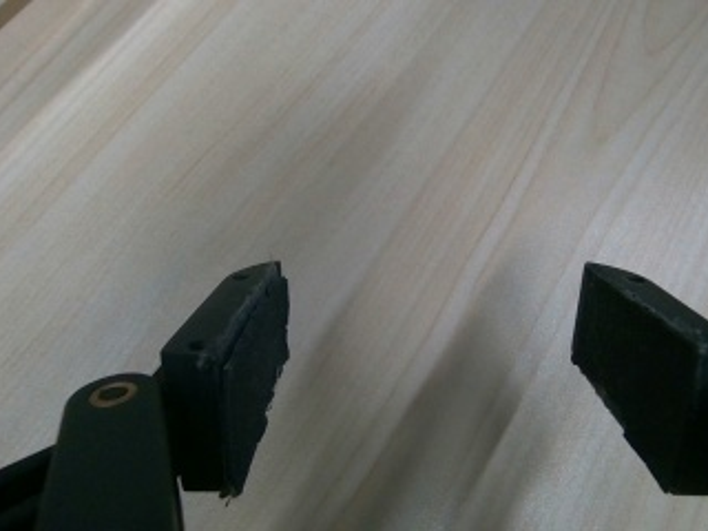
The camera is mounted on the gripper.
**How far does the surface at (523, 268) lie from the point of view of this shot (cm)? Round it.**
13 centimeters

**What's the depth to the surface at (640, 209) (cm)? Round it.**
14 centimeters

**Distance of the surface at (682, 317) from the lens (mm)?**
71 millimeters

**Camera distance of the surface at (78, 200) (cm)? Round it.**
14 centimeters

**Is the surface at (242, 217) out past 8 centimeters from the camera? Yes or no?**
yes

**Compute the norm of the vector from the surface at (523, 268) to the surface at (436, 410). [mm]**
46 millimeters

